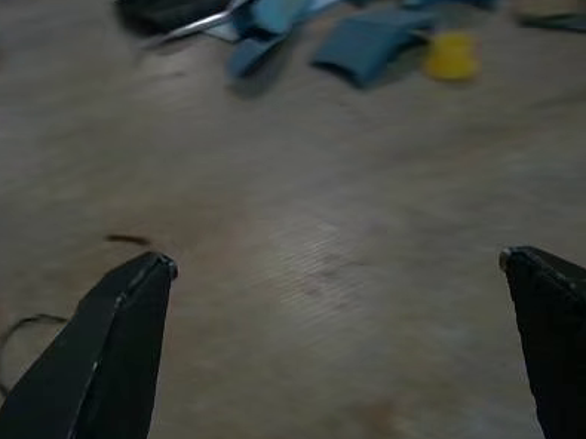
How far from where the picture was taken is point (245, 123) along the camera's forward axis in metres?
0.324

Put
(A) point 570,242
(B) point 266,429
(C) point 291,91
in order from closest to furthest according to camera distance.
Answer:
(B) point 266,429 < (A) point 570,242 < (C) point 291,91

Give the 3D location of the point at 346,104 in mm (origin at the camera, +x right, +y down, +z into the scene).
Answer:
(29, -63, 330)

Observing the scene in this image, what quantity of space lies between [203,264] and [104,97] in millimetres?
167

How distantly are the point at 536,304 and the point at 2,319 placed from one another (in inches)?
7.81

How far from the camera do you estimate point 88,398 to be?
71mm

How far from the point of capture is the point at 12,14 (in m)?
0.479

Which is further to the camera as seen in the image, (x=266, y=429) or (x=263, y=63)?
(x=263, y=63)

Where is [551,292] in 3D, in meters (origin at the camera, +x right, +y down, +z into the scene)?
(0.040, 0.011, 0.094)

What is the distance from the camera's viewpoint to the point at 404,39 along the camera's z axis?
0.364m

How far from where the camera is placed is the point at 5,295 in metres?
0.238

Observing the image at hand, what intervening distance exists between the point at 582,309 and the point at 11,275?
22.4 centimetres

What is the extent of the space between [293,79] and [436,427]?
23.3 cm

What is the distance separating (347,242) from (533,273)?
0.482 ft

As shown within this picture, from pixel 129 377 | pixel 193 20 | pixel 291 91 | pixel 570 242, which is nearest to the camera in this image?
pixel 129 377

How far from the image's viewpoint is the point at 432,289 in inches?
8.76

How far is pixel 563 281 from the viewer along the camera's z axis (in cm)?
9.1

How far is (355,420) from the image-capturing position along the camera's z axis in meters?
0.186

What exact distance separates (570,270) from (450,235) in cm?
15.1

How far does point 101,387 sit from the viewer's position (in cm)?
7.4

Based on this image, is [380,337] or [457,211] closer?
[380,337]

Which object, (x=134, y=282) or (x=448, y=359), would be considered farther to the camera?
(x=448, y=359)

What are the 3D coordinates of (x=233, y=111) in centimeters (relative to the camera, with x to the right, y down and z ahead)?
(-3.3, -6.0, 33.5)
